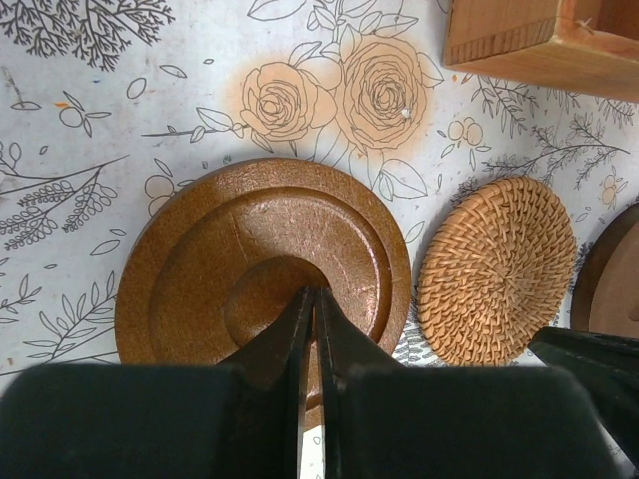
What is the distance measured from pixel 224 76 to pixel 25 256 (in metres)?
0.081

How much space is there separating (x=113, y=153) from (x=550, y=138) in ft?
0.613

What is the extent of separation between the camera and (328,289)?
0.455 ft

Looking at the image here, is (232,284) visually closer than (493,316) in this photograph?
Yes

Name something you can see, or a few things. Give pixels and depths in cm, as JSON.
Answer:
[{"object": "dark brown disc", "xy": [264, 265], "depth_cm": 13.7}]

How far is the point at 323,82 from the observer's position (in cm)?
13.7

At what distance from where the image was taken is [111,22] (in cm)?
11.0

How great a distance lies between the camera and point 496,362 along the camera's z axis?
0.200 metres

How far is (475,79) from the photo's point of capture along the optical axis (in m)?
0.161

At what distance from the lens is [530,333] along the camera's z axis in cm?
20.5

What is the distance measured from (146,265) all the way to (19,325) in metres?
0.043

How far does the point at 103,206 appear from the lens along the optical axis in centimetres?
12.0

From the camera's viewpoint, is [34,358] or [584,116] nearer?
[34,358]

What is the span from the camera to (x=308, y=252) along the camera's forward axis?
0.142m

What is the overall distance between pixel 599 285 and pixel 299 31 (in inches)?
8.01

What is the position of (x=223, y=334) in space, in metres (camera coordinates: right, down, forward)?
(-0.034, 0.034, 0.137)

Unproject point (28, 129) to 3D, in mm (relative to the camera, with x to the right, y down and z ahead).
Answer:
(-81, -31, 108)

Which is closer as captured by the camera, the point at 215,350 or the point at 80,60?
the point at 80,60
